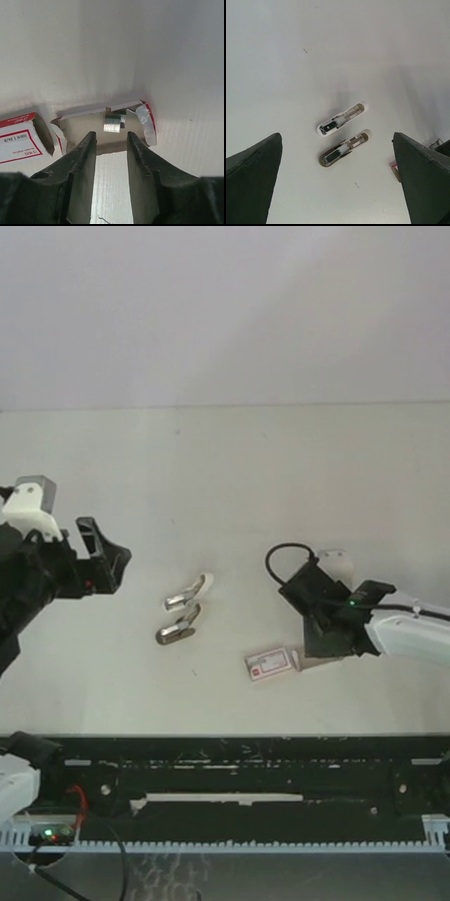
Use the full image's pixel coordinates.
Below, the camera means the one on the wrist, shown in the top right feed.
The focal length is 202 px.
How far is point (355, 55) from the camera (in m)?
0.48
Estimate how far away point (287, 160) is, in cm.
36.9
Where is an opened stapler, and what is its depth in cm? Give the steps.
Position in the image: (343, 120)
Endpoints: (317, 134), (366, 105)
Span in the image = sqrt((366 - 317)^2 + (134 - 105)^2) = 57 px
Real span: about 11.1 cm
Depth = focal length * real span / span in the image = 202 * 11.1 / 57 = 39.3 cm
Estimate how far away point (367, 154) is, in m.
0.42
